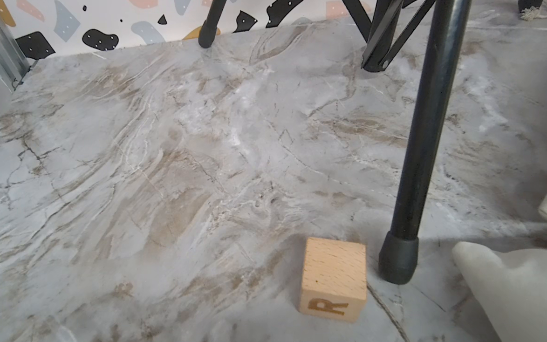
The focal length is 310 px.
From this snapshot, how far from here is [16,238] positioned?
204mm

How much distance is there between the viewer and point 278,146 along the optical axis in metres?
0.262

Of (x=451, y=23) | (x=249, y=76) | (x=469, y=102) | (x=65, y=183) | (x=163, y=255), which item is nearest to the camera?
(x=451, y=23)

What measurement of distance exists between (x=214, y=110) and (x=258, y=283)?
17.1 centimetres

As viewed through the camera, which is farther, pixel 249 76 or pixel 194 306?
pixel 249 76

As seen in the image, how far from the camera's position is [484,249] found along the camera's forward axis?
174mm

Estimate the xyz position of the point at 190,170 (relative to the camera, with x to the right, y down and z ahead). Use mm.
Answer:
(-68, 0, 247)

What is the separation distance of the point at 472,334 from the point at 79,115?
0.355m

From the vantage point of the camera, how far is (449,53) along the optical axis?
151mm

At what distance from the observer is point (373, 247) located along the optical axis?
199 mm

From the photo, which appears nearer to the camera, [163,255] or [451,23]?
[451,23]

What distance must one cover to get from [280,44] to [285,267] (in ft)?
0.847

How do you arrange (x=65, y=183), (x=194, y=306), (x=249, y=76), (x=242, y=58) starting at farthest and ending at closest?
(x=242, y=58), (x=249, y=76), (x=65, y=183), (x=194, y=306)

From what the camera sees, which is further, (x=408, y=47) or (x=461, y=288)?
(x=408, y=47)

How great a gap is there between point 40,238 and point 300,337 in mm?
196

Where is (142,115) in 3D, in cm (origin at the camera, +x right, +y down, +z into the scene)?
(-12.9, -5.0, 29.8)

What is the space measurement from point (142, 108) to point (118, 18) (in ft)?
0.501

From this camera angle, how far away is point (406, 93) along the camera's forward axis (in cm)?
30.2

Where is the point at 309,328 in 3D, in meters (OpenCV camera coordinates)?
(0.019, 0.080, 0.165)

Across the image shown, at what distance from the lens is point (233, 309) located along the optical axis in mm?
172

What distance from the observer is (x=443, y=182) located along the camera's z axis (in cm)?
23.4

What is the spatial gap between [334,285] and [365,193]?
8.9cm

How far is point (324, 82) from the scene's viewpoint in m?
0.320
